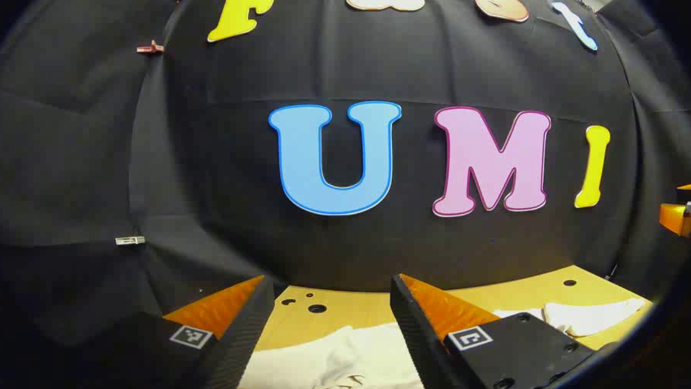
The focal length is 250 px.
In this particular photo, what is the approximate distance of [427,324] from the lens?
90 millimetres

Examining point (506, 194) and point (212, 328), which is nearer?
point (212, 328)

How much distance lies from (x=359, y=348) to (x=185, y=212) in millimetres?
653

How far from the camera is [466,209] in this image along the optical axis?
0.611 m

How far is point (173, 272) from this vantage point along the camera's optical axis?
59.7cm

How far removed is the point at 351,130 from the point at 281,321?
599 millimetres

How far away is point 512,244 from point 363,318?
50.9 cm

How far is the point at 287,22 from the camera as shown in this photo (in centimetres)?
52.5

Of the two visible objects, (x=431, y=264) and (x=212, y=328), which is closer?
(x=212, y=328)

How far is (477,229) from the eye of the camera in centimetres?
62.5

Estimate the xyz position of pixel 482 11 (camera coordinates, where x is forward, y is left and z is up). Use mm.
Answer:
(451, -436, 610)

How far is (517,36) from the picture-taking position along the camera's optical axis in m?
0.460

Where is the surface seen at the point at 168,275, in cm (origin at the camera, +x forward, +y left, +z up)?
(58.4, 54.3, -30.9)

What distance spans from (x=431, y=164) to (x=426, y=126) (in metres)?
0.110

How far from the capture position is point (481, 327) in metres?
0.073

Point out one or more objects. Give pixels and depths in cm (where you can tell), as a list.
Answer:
- cream soft-fabric garment [373,379]
- yellow wooden table [365,306]: 65.9 cm

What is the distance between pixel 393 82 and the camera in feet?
1.828
